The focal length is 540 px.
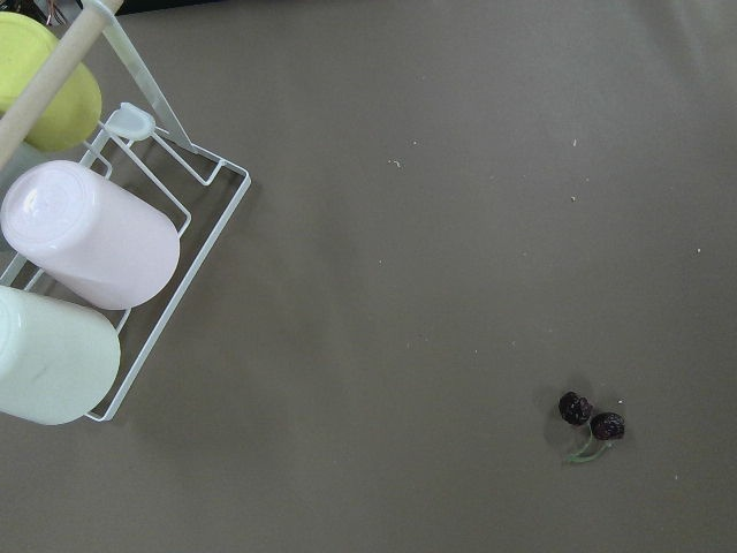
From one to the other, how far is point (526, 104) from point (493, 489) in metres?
0.339

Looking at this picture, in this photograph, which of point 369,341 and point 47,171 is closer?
point 47,171

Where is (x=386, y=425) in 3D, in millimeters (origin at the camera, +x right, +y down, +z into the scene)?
(14, 115, 422)

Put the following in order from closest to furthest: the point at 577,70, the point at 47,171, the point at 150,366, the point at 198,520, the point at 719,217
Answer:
the point at 47,171
the point at 198,520
the point at 150,366
the point at 719,217
the point at 577,70

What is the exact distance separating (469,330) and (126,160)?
1.078 ft

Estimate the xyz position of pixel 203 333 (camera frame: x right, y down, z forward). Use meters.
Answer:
(-0.134, 0.044, 0.434)

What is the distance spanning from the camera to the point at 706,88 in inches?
20.08

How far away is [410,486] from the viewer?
41.2cm

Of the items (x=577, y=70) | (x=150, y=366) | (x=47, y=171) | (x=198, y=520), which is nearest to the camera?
(x=47, y=171)

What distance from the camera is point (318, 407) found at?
42.3 cm

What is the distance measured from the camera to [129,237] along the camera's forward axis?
1.045 ft

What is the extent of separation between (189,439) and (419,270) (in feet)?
0.747

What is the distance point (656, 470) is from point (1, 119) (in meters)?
0.504

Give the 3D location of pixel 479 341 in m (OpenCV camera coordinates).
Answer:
(0.091, 0.051, 0.441)

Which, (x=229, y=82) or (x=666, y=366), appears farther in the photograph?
(x=229, y=82)

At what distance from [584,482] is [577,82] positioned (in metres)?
0.357

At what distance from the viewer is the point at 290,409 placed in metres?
0.422

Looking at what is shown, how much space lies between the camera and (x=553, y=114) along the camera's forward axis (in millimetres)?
496

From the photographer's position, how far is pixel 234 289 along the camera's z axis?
0.443m

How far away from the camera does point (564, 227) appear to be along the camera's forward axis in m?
0.469

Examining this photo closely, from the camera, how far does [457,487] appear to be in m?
0.413

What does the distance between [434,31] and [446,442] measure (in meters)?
0.376

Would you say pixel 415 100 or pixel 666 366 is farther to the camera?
pixel 415 100
